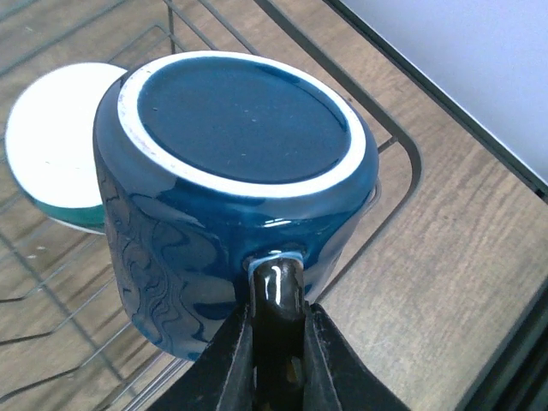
Q: From where this photo was taken, how far away is the dark blue mug at <215, 215>, in m? (Use "missing" if it's out of view.)
A: 0.074 m
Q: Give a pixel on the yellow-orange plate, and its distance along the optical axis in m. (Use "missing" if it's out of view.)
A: missing
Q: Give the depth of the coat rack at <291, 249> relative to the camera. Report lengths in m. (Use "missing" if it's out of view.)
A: missing
Q: What's the range from the camera to pixel <252, 396>, in m?
A: 0.086 m
